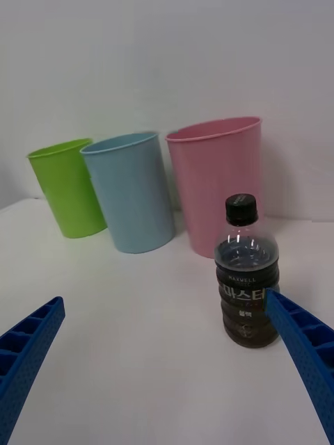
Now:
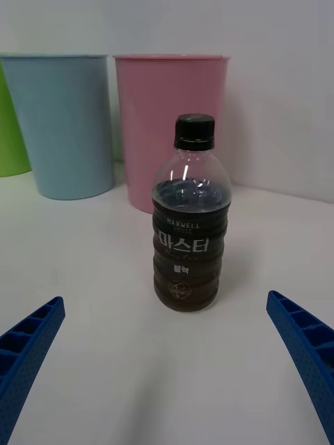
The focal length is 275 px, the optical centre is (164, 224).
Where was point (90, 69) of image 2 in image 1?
[148, 149]
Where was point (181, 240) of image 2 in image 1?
[242, 291]
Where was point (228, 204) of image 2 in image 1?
[276, 259]
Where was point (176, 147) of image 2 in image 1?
[228, 221]
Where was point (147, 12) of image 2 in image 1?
[186, 91]
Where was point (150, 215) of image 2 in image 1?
[212, 260]
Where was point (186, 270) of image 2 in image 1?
[249, 314]
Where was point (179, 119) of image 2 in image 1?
[228, 202]
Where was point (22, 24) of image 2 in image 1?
[88, 115]
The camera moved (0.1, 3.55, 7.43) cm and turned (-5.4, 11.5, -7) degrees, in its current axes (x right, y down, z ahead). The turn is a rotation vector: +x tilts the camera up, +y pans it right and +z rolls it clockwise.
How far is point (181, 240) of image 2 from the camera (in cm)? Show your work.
In image 1: (242, 291)
Lens distortion: small
Corrected for the turn = (242, 291) rotated by (5.4, -11.5, 7) degrees = (177, 268)
Parallax in y = 268 - 240 = 28 px
Pixels from centre = 268 - 224 = 44 px
Depth = (focal length × move down - pixels from centre × move ahead) / parallax = (275 × 3.55 - 44 × 7.43) / 28 = (976.25 - 326.92) / 28 = 649.33 / 28 = 23.2 cm
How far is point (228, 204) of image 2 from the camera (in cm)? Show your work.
In image 1: (276, 259)
Lens distortion: small
Corrected for the turn = (276, 259) rotated by (5.4, -11.5, 7) degrees = (212, 241)
Parallax in y = 241 - 204 = 37 px
Pixels from centre = 241 - 224 = 17 px
Depth = (focal length × move down - pixels from centre × move ahead) / parallax = (275 × 3.55 - 17 × 7.43) / 37 = (976.25 - 126.31) / 37 = 849.94 / 37 = 23.0 cm
